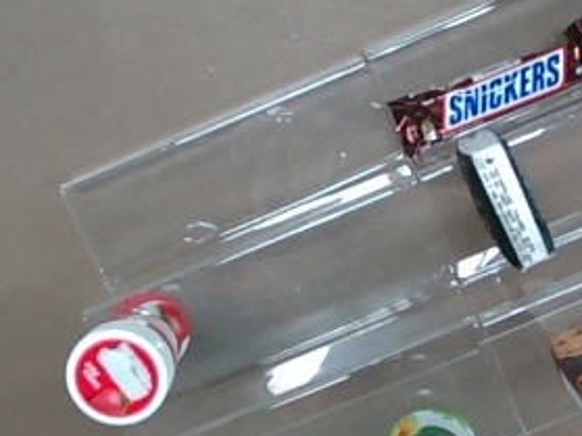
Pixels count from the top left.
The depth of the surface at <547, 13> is 547 mm.
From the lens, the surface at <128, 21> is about 570 mm away.
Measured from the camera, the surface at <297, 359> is 587 mm away.
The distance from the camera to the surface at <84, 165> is 586 mm.
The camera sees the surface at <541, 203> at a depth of 567 mm.
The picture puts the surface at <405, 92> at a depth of 561 mm.
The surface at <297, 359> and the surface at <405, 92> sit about 201 mm from each other.
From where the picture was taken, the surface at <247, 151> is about 574 mm away.
